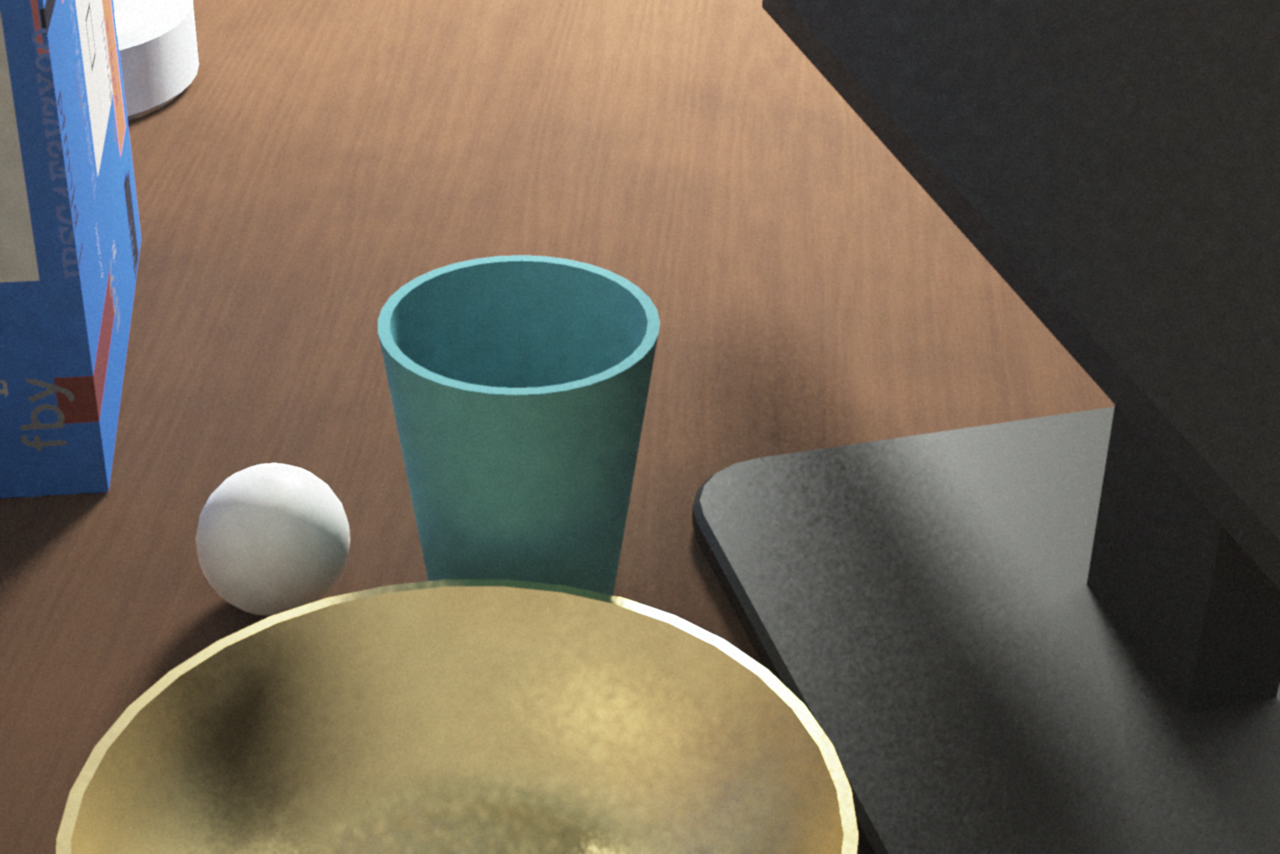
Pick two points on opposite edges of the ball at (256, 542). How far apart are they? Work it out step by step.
Actual span ≈ 3.9 cm
Edges: (199, 561), (344, 514)
Apparent span = √((344 − 199)² + (561 − 514)²) = 152 px
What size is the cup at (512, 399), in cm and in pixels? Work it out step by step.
Actual span ≈ 8.6 cm
Edges: (498, 578), (524, 255)
Apparent span = √((524 − 498)² + (578 − 255)²) = 324 px
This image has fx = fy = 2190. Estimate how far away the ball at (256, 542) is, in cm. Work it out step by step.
Depth = focal length × actual span / apparent span = 2190 × 3.9 / 152 = 56.2 cm
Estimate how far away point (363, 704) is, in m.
0.525
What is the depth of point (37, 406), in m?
0.609
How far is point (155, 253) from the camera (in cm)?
75.1
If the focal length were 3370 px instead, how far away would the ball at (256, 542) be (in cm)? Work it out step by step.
Depth = focal length × actual span / apparent span = 3370 × 3.9 / 152 = 86.5 cm
